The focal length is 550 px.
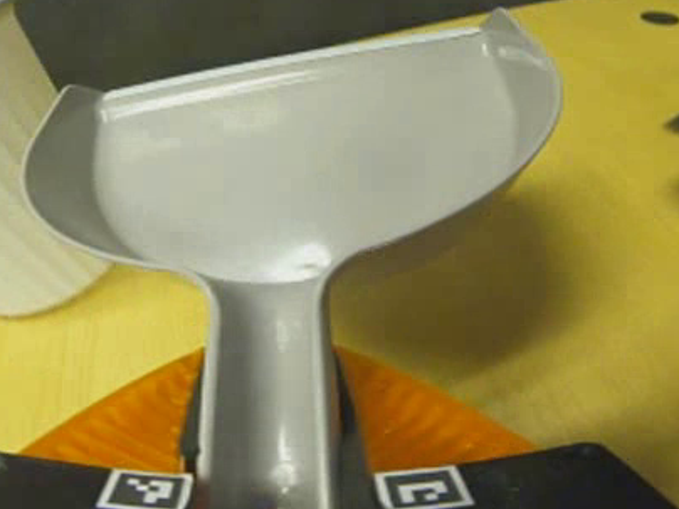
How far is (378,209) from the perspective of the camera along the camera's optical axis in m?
0.187

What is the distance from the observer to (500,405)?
0.782ft

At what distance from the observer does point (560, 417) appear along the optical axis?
22.4 cm

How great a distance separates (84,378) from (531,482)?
28.0cm

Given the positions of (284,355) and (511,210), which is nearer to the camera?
(284,355)

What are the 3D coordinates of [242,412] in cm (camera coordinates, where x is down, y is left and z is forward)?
(4.1, 2.0, 11.4)

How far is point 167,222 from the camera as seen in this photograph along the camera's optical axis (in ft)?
0.630

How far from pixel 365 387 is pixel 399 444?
0.077 feet

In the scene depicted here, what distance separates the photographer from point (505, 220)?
1.110ft

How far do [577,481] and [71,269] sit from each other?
0.330m

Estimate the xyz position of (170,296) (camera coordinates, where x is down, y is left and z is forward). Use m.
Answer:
(0.034, 0.110, 0.341)

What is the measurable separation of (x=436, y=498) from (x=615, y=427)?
0.185 m

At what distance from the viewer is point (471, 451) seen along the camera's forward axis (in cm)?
9.6

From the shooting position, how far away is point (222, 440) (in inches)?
4.12

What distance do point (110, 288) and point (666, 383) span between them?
0.348 metres

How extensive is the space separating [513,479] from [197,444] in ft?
0.194

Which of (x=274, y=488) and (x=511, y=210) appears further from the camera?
(x=511, y=210)

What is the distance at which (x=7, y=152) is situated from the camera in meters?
0.247

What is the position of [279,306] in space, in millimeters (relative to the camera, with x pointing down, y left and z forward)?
(15, 15, 134)

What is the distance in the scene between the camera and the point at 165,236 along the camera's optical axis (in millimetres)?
189
